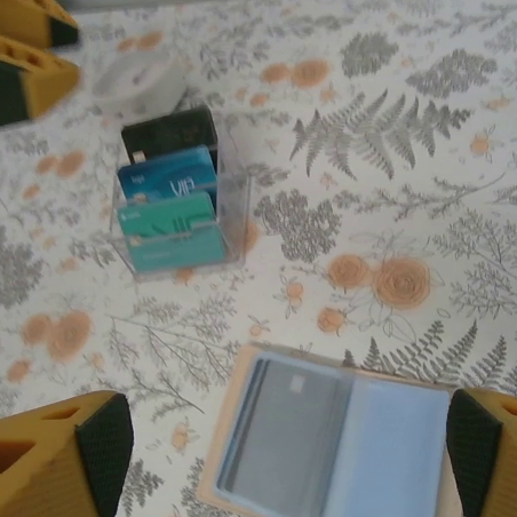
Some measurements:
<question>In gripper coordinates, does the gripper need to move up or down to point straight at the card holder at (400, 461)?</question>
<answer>down</answer>
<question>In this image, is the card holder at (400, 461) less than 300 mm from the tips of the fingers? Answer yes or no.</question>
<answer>yes</answer>
